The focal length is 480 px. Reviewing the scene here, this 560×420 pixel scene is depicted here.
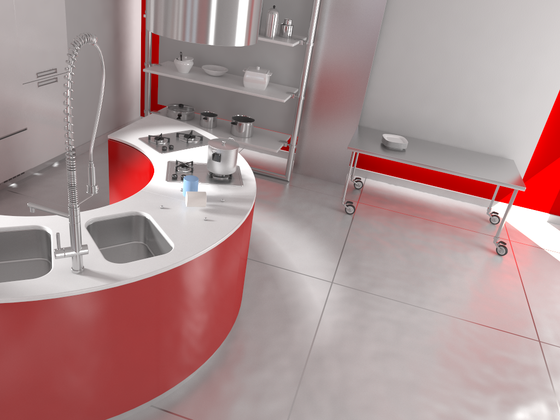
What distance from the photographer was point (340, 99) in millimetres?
4920

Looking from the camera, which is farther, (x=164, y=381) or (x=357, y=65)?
(x=357, y=65)

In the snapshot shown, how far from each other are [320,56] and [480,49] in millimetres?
1482

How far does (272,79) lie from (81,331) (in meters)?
3.70

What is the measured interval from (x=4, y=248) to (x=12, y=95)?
89.8 inches

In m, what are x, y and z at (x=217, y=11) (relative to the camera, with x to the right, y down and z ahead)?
(-0.32, -1.02, 2.49)

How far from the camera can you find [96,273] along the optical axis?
1980 mm

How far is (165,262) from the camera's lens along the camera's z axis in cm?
212

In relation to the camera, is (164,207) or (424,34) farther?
(424,34)

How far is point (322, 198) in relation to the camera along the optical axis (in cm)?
493

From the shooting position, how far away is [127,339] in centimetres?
212

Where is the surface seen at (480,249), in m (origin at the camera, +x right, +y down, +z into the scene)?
(1.85, 0.36, 4.47)

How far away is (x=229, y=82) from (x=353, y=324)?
2.75m

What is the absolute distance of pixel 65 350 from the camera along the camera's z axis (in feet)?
6.51

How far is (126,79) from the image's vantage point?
554 cm

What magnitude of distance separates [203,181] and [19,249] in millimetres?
1037

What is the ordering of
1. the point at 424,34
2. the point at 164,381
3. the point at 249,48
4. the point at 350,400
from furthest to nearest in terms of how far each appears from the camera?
the point at 249,48, the point at 424,34, the point at 350,400, the point at 164,381

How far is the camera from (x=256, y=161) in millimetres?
5536

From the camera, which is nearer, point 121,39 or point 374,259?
point 374,259

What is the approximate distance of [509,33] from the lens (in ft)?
14.2

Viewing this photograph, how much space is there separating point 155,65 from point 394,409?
13.0 ft

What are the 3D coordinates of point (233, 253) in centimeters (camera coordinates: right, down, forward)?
(-24, 23, 254)

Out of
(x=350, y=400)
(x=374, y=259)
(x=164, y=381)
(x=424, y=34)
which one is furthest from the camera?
(x=424, y=34)
